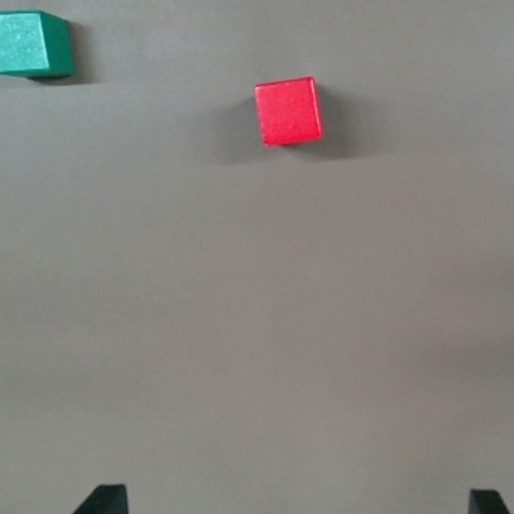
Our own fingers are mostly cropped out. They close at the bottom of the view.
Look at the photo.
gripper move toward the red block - Left by 0.032 m / up by 0.177 m / forward by 0.335 m
